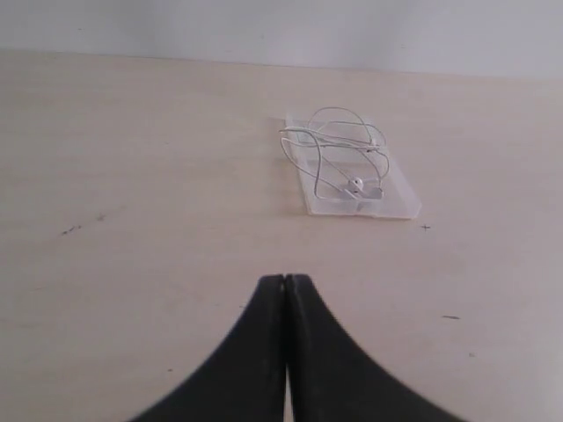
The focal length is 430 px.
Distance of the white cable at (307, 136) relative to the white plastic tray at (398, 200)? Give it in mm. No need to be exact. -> 140 millimeters
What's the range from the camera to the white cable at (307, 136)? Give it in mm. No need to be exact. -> 526 millimeters
